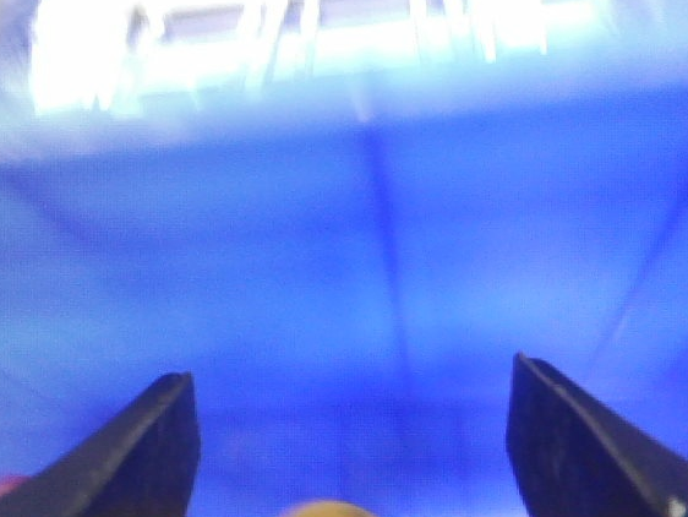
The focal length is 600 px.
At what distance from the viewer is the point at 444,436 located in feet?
0.810

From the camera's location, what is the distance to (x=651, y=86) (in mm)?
117

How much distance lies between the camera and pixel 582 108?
12.1 centimetres

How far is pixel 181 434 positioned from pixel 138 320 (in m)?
0.089

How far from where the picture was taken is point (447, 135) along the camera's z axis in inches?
4.95

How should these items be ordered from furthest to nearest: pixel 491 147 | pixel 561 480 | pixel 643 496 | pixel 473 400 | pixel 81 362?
pixel 473 400
pixel 81 362
pixel 491 147
pixel 561 480
pixel 643 496

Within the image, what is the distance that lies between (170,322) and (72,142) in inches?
2.86

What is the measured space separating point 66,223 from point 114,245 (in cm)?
1.3

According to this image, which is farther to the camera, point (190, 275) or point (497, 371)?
point (497, 371)

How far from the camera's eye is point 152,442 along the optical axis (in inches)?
3.66

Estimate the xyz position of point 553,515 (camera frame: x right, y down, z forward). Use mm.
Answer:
(33, 41, 98)

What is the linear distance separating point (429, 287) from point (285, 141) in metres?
0.069

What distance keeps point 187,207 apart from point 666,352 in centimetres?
17.1

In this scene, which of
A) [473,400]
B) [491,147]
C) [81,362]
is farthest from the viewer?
[473,400]

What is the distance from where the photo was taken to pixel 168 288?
172mm

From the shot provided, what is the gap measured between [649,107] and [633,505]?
3.18 inches

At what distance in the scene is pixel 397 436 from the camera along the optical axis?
0.249 meters

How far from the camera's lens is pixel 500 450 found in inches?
9.54

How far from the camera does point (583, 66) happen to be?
0.401ft

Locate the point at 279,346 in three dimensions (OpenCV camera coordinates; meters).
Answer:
(-0.022, 0.029, 0.203)

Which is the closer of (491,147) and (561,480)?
(561,480)

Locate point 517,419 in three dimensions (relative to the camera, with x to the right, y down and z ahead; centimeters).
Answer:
(3.2, 3.0, 11.3)

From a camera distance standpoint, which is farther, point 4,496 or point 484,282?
point 484,282
